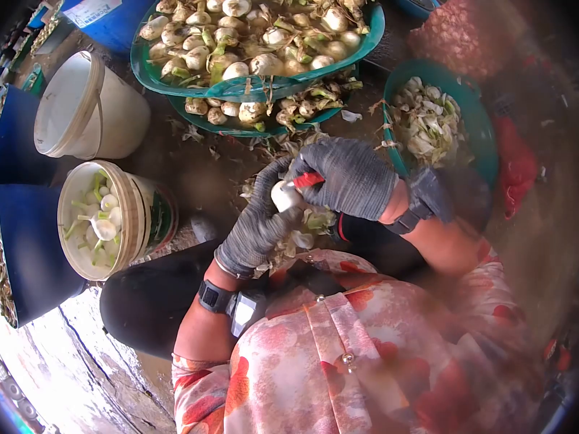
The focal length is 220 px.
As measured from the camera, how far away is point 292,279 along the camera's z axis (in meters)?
0.34

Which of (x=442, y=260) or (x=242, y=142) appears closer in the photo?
(x=442, y=260)

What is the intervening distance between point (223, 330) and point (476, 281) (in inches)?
13.71

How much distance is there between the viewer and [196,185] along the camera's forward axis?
0.67 m

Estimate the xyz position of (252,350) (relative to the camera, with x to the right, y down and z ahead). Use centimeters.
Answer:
(-3.8, 14.1, 20.4)

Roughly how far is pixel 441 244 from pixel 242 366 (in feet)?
0.92

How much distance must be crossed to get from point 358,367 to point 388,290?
0.10m

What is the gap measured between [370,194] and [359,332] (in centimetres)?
14.2

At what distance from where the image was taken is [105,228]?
375mm

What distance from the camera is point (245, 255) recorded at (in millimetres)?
256

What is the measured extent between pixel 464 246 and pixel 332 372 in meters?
0.23

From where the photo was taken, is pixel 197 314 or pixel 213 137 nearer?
pixel 197 314

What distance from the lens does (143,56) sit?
0.965 ft

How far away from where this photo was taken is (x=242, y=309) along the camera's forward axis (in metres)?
0.25

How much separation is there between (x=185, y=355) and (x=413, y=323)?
0.29m

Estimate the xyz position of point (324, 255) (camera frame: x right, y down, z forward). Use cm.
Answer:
(5.9, 6.5, 36.9)

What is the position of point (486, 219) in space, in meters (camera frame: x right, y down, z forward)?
(0.356, 0.002, 0.282)

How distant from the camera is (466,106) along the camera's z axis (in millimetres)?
579

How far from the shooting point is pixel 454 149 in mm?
530

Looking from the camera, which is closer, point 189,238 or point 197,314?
point 197,314

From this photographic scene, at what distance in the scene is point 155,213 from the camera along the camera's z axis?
1.648ft
